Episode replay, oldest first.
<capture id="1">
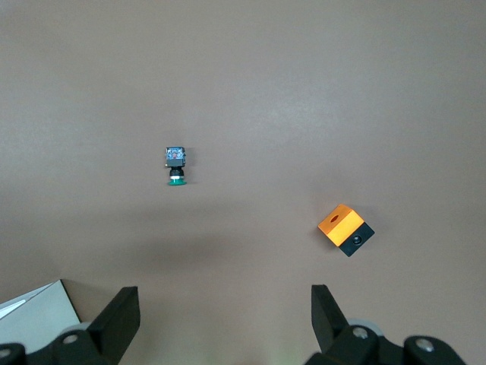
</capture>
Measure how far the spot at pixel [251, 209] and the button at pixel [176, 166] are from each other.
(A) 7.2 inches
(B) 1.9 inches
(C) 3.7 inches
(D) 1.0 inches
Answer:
(A) 7.2 inches
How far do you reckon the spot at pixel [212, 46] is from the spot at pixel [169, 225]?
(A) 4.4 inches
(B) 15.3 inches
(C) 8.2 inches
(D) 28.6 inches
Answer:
(B) 15.3 inches
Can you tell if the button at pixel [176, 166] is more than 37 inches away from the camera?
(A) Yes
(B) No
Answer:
(B) No
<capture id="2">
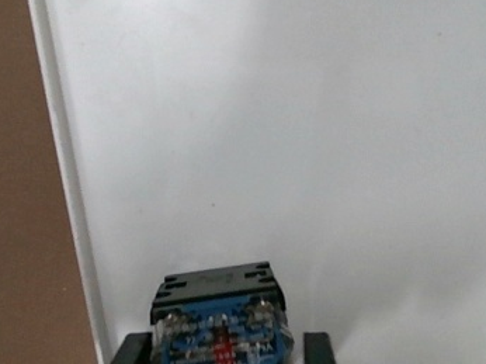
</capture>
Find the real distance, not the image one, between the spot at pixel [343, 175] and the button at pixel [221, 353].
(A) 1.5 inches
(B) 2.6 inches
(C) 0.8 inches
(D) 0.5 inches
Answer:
(B) 2.6 inches
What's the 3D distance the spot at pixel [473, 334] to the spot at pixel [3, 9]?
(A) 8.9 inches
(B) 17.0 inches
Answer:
(A) 8.9 inches
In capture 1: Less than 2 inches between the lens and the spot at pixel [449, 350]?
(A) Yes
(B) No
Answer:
(B) No
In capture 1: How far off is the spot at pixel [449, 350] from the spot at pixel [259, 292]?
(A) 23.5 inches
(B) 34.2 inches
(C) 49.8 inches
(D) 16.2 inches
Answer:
(A) 23.5 inches
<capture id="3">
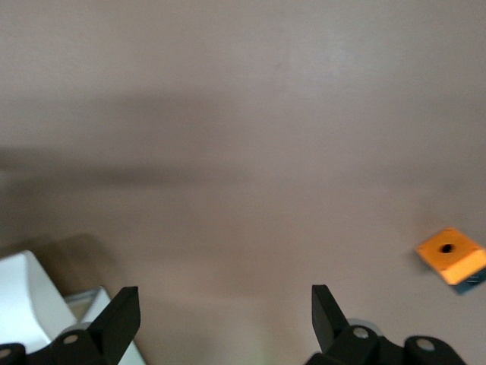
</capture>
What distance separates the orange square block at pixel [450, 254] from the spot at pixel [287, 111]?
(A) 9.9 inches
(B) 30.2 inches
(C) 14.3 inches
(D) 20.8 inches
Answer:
(C) 14.3 inches
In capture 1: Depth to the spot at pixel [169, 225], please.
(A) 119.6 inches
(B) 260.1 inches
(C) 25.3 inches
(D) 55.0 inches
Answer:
(C) 25.3 inches
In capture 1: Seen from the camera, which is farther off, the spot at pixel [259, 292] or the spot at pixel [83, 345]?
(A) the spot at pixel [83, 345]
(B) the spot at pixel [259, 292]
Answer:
(B) the spot at pixel [259, 292]
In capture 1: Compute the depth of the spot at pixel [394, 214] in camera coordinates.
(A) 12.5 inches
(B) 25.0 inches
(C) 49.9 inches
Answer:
(B) 25.0 inches
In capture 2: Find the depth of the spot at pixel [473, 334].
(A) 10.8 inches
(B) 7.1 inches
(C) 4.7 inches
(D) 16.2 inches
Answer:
(B) 7.1 inches
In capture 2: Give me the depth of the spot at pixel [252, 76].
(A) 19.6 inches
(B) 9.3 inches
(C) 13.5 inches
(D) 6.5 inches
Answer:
(D) 6.5 inches
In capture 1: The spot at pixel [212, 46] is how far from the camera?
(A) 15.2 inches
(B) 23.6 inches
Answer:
(B) 23.6 inches
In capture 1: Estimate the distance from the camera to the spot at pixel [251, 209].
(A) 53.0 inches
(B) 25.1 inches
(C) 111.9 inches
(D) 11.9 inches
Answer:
(B) 25.1 inches
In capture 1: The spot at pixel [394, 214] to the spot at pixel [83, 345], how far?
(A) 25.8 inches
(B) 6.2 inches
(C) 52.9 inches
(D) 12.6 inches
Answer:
(A) 25.8 inches
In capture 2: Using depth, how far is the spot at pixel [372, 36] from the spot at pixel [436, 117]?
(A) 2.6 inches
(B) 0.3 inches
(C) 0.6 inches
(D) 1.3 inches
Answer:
(D) 1.3 inches
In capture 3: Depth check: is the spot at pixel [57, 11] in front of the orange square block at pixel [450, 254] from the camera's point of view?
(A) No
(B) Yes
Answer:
(B) Yes
